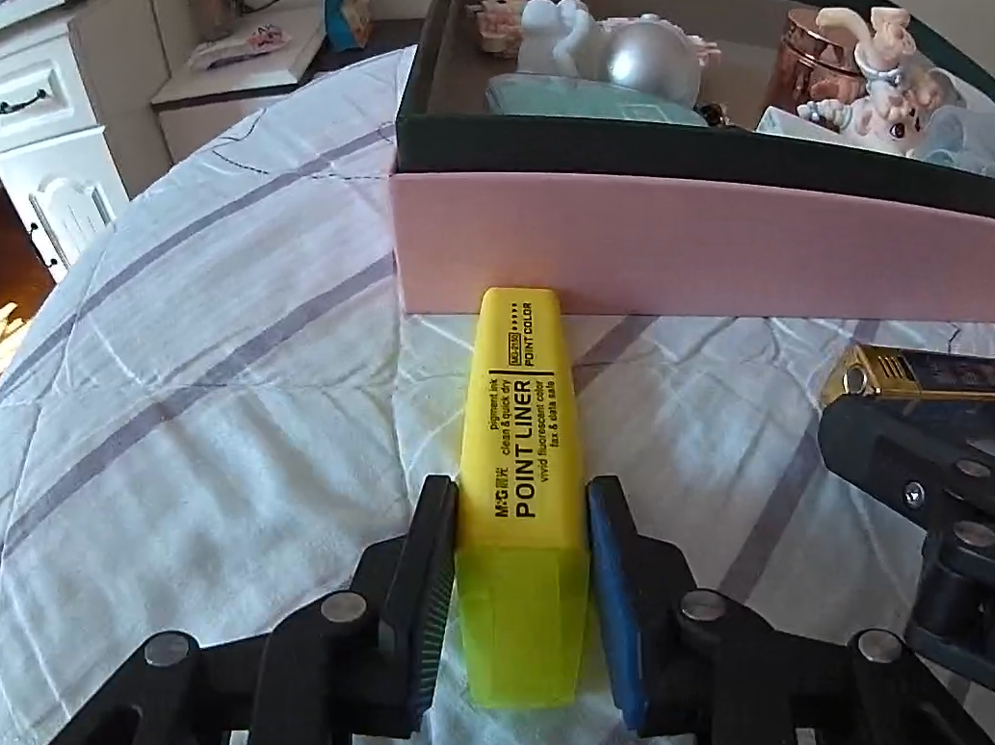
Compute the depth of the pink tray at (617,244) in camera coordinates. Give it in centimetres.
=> Roughly 14.8 centimetres from the viewpoint.
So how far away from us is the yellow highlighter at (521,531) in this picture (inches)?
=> The yellow highlighter at (521,531) sits about 4.2 inches away.
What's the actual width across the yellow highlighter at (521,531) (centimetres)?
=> Just about 2.4 centimetres.
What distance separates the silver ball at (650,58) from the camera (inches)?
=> It's about 7.7 inches away.
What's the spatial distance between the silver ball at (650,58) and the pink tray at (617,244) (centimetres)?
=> Roughly 9.4 centimetres in a straight line.
